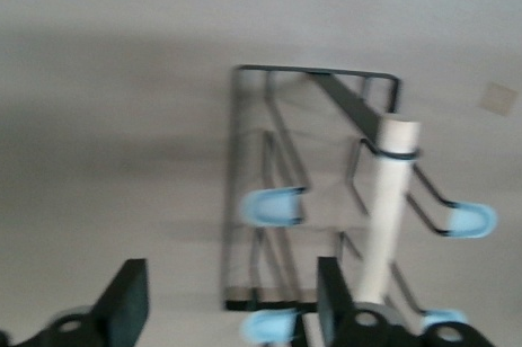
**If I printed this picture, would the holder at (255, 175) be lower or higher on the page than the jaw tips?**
higher

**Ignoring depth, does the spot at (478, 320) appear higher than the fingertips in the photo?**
no

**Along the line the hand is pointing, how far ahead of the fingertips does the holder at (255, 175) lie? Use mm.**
214

